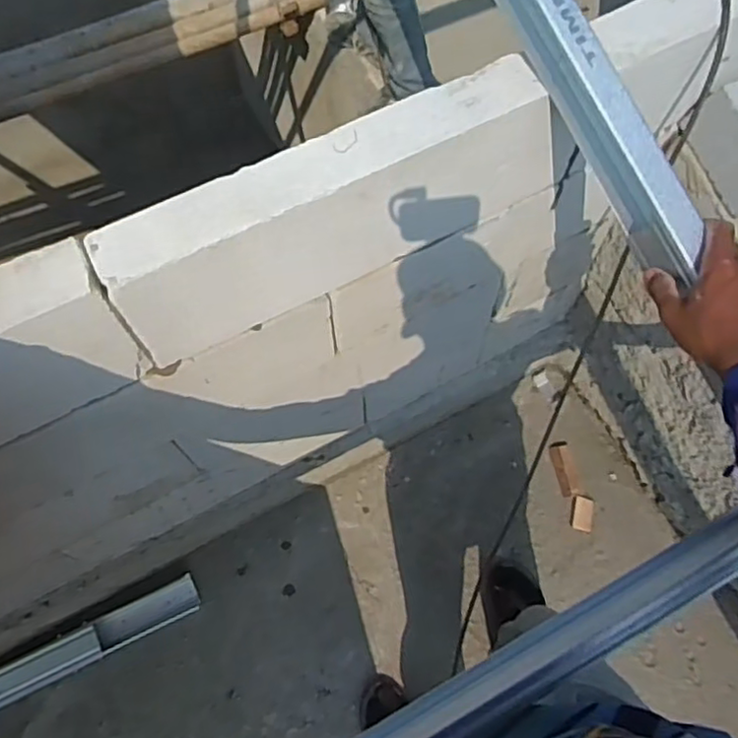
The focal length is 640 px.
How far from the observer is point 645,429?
1.337 metres

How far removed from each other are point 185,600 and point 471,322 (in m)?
0.861

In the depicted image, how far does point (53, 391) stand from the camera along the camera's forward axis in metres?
0.705

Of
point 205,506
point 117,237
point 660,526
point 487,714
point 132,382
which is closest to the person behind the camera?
point 487,714

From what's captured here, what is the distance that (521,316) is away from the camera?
1294mm

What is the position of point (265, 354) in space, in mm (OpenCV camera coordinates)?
(-142, -21, 866)

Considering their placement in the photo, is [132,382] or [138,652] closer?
[132,382]

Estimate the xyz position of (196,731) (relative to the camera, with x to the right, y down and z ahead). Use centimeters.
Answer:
(-35.2, 73.1, 132.5)

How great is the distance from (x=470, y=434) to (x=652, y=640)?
0.555 meters

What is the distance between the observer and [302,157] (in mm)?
654

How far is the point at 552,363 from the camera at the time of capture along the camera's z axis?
5.146 feet

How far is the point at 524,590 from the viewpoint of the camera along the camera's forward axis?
4.580ft

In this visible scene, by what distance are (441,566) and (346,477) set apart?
0.963 ft

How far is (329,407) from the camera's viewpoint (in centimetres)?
115.0

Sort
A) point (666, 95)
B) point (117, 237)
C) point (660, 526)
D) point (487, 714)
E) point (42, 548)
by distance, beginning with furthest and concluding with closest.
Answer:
1. point (660, 526)
2. point (42, 548)
3. point (666, 95)
4. point (117, 237)
5. point (487, 714)

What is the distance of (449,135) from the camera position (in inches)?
26.05

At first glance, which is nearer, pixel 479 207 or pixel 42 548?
pixel 479 207

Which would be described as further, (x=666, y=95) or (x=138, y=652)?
(x=138, y=652)

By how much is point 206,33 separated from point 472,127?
1420 millimetres

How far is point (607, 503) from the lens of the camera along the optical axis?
1481 mm

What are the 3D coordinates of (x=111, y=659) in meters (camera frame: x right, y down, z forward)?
(-0.538, 0.603, 1.349)

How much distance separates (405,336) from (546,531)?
0.677 metres

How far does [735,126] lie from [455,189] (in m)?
0.389
